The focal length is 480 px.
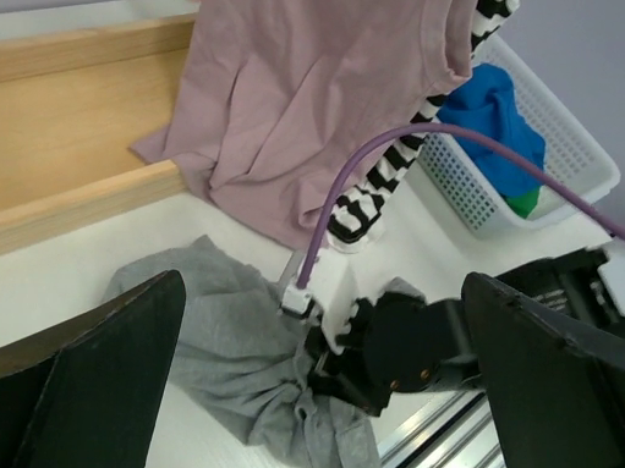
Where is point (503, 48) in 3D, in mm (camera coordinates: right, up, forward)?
(315, 307, 759)

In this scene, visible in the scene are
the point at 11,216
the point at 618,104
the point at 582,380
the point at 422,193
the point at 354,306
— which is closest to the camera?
the point at 582,380

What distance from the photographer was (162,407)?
1.489 ft

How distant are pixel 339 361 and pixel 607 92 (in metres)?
0.69

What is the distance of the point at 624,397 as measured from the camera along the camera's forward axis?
6.8cm

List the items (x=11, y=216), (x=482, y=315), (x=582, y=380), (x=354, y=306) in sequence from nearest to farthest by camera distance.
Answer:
(x=582, y=380)
(x=482, y=315)
(x=354, y=306)
(x=11, y=216)

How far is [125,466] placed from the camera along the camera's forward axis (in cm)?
10.7

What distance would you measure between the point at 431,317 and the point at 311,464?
244 mm

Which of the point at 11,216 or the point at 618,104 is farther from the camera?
the point at 618,104

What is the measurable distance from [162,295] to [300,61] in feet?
1.63

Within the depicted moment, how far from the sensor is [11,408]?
7.0 cm

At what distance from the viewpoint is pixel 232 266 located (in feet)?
1.67

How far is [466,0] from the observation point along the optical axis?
1.429ft

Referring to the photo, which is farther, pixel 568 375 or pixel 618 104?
pixel 618 104

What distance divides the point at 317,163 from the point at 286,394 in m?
0.28

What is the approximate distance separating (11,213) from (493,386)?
0.47 m

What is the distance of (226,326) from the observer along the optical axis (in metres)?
0.46

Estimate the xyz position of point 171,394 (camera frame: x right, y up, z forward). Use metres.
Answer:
(-0.133, -0.152, 0.462)

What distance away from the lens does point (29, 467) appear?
74mm

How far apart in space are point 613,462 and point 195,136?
0.57 meters

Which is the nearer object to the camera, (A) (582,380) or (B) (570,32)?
(A) (582,380)

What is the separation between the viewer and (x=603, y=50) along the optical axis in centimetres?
73.6

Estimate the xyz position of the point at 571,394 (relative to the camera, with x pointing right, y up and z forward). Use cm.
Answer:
(4.6, -2.8, 8.3)
